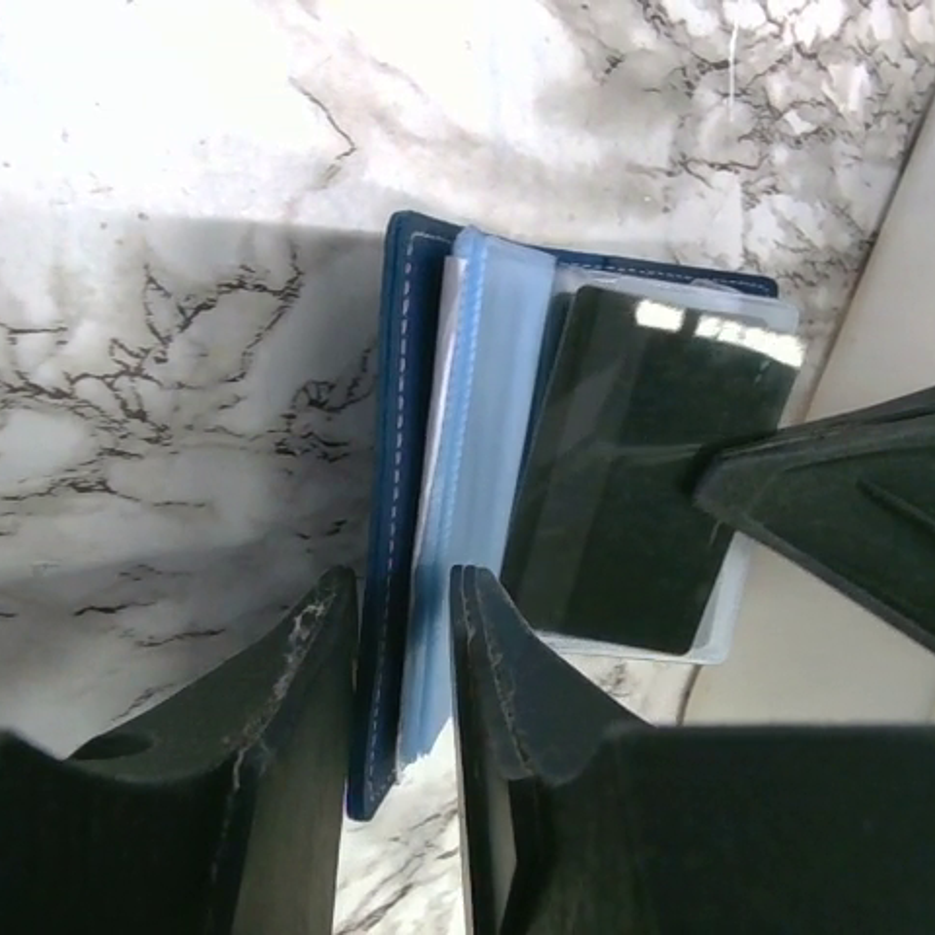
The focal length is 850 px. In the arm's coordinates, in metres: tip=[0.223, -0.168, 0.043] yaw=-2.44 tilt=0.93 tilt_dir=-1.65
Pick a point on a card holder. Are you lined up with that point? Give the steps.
Card holder: at (404, 602)
Spot straight below the gripper: (409, 583)
Gap right in the picture ≈ -0.004 m
Gap up in the picture ≈ -0.002 m
Picture right, in the arm's axes = (cos(yaw), sin(yaw)) = (cos(-2.44), sin(-2.44)) = (-0.764, -0.645)
Picture up, in the arm's axes = (-sin(yaw), cos(yaw)) = (0.645, -0.764)
Move = gap right × picture right + gap up × picture up = -0.004 × (-0.764, -0.645) + (-0.002) × (0.645, -0.764) = (0.002, 0.004) m
Goal = tip + move = (0.223, -0.168) + (0.002, 0.004) = (0.225, -0.164) m
Distance to move = √(0.002² + 0.004²) = 0.004 m
Lined up (within 0.02 m)? 0.004 < 0.02, so yes
